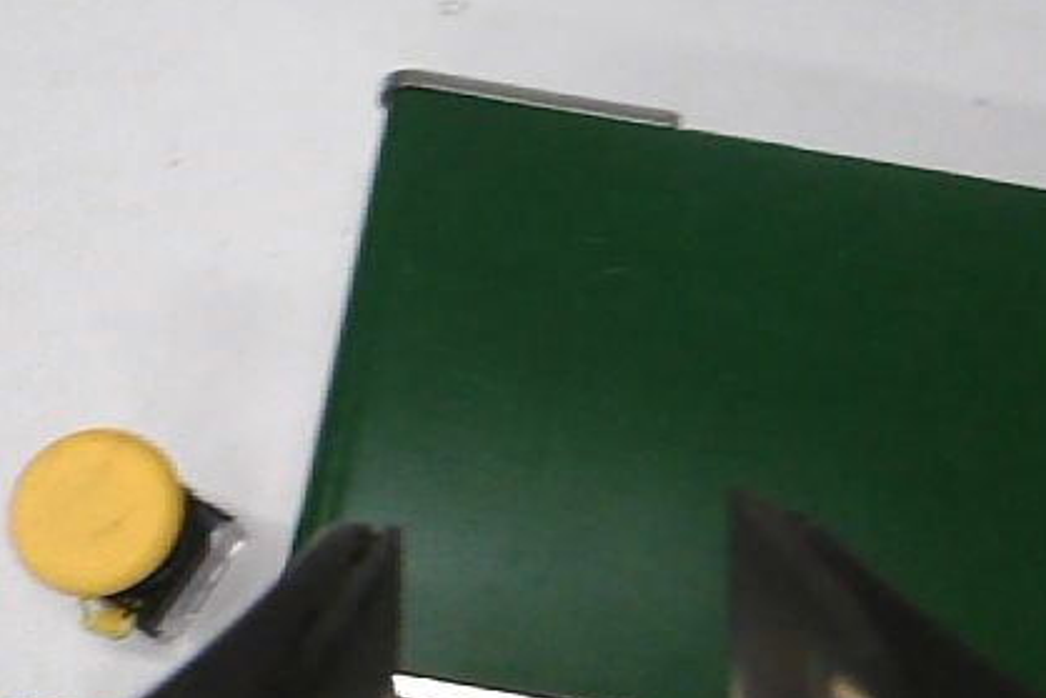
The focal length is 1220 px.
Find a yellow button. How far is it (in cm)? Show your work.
Pixel: (98, 501)
Endpoints: (11, 514), (183, 514)
Apparent span = 183 - 11 = 172 px
Actual span ≈ 3.8 cm
Depth = focal length · actual span / apparent span = 1220 · 3.8 / 172 = 27.0 cm
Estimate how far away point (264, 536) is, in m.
0.35
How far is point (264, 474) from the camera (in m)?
0.36
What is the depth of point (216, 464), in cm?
35.8
